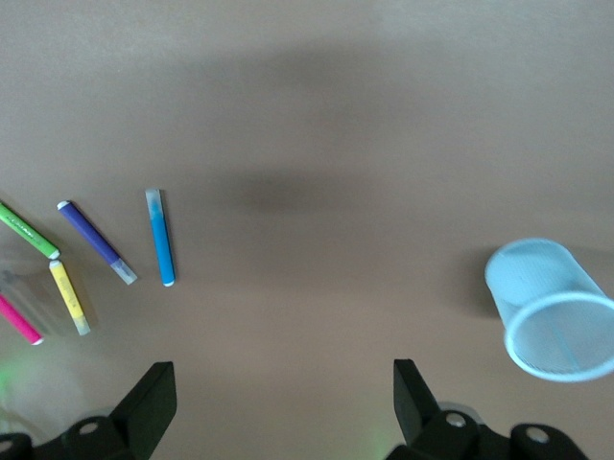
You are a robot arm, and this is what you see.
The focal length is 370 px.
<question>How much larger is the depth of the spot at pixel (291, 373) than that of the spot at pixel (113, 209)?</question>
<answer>About 6.9 cm</answer>
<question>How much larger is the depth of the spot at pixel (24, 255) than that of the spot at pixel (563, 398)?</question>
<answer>About 9.4 cm</answer>
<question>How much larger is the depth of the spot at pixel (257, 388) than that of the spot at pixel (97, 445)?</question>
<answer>About 46.1 cm</answer>
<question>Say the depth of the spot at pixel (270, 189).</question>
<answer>About 39.5 cm</answer>
